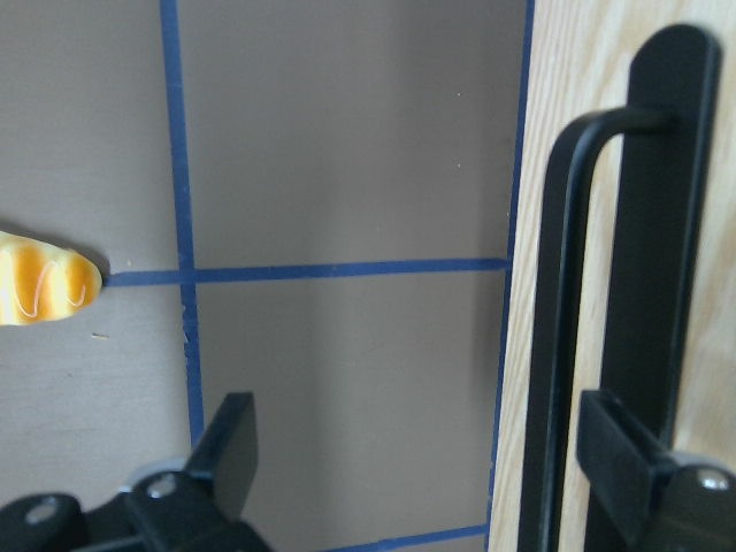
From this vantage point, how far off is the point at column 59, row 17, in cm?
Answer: About 30.8cm.
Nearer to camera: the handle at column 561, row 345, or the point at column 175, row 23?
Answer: The handle at column 561, row 345.
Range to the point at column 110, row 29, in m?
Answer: About 0.316m.
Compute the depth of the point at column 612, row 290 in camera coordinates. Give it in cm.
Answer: About 18.6cm.
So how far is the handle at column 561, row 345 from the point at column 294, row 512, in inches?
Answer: About 13.5in.
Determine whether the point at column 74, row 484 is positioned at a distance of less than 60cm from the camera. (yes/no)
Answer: Yes.
